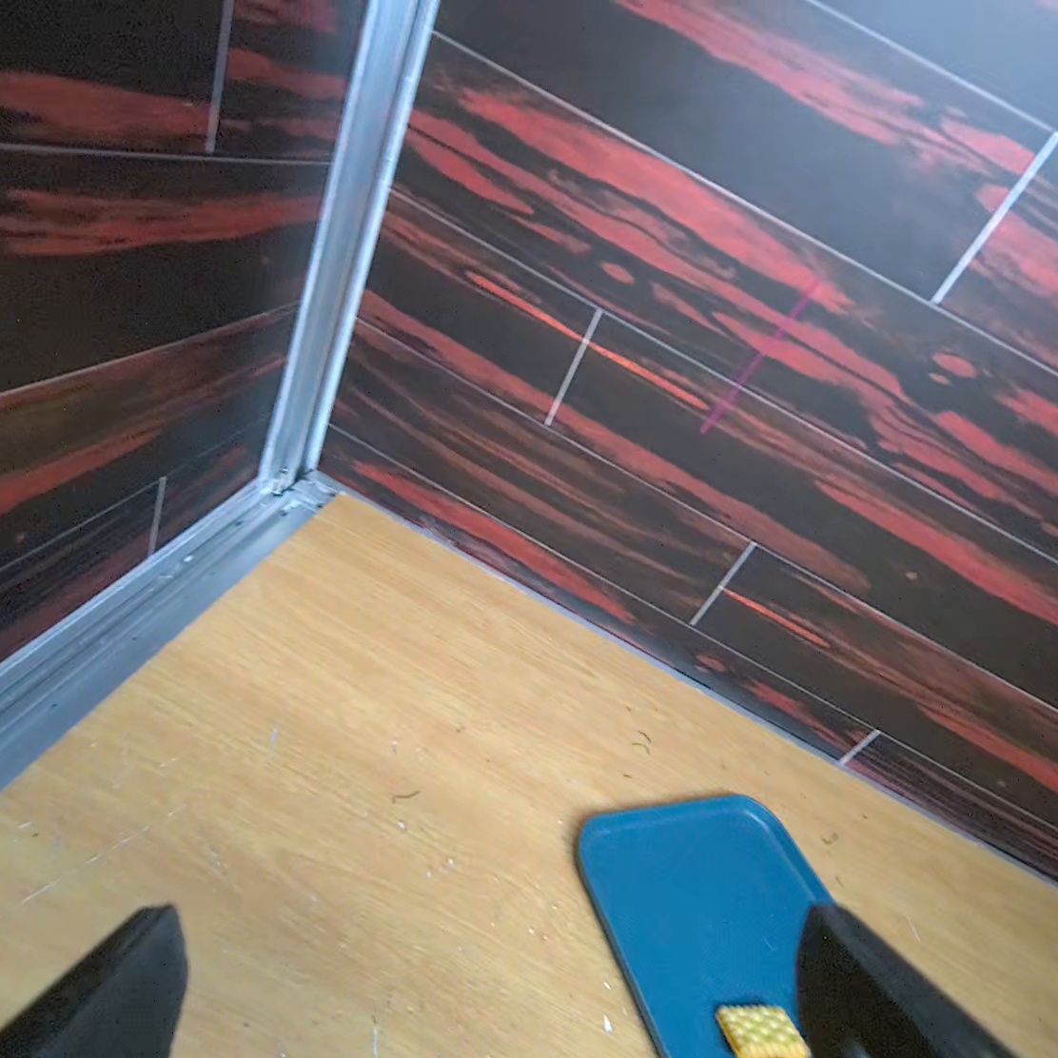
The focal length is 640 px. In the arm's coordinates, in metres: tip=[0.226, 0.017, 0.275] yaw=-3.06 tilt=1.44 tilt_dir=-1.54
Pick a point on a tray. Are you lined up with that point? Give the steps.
Tray: at (679, 889)
Spot straight below the gripper: below the picture
Offset right in the picture ≈ 0.270 m
Offset up in the picture ≈ 0.216 m
Picture right, in the arm's axes = (cos(yaw), sin(yaw)) = (cos(-3.06), sin(-3.06)) = (-0.997, -0.082)
Picture up, in the arm's axes = (-sin(yaw), cos(yaw)) = (0.082, -0.997)
Move = offset right * picture right + offset up * picture up = 0.270 * (-0.997, -0.082) + 0.216 * (0.082, -0.997) = (-0.251, -0.237) m
Target = tip + move = (0.226, 0.017) + (-0.251, -0.237) = (-0.025, -0.220) m
Distance to move = sqrt((-0.251)^2 + (-0.237)^2) = 0.345 m
Lined up (within 0.02 m)? 0.345 >= 0.02, so no
